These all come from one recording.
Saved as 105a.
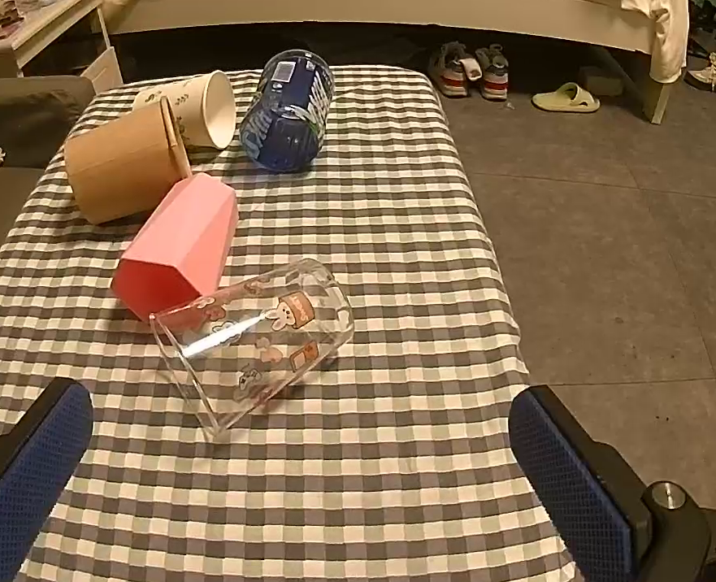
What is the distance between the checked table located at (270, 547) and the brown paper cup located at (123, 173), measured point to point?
263 millimetres
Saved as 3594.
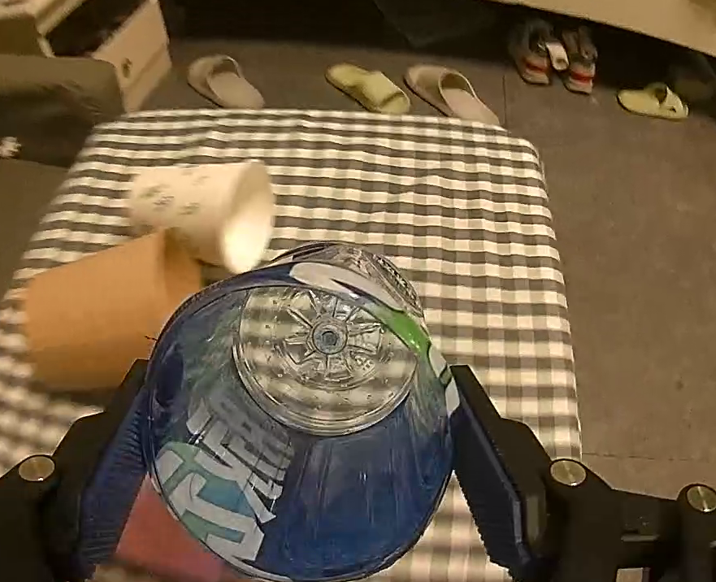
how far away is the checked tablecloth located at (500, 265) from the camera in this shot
328 millimetres
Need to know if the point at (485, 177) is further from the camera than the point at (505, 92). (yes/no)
no
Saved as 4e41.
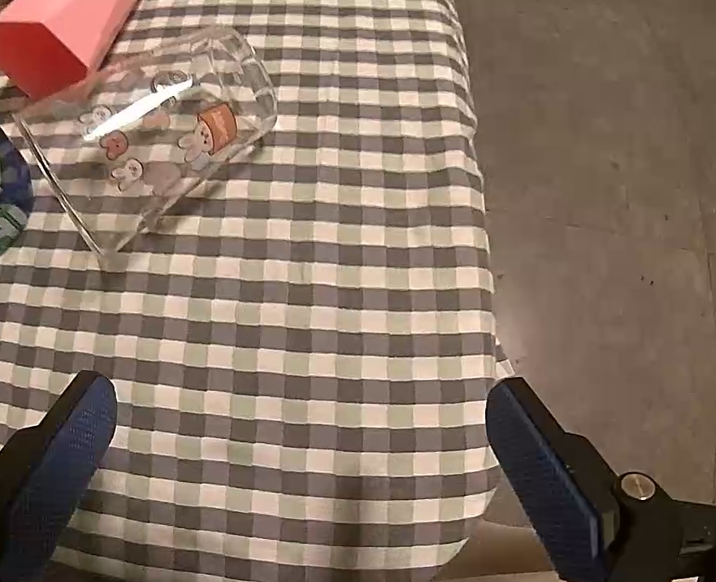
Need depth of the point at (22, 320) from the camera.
186 millimetres
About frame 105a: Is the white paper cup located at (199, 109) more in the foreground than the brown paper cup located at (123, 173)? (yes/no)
no
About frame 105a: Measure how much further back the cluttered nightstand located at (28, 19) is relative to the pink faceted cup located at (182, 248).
577 millimetres
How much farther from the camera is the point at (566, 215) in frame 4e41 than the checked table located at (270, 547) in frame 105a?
581 millimetres
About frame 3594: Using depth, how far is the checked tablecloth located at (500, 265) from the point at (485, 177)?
79 millimetres
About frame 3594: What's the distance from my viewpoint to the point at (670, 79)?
1220 millimetres
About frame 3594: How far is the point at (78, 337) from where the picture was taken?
224 millimetres
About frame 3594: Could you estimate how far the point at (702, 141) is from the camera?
1152 millimetres
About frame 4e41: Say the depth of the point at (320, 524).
173 millimetres
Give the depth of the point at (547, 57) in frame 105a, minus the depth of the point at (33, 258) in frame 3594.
1224 millimetres
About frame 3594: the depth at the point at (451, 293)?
317 millimetres
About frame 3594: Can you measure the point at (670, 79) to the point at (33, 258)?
1631 millimetres
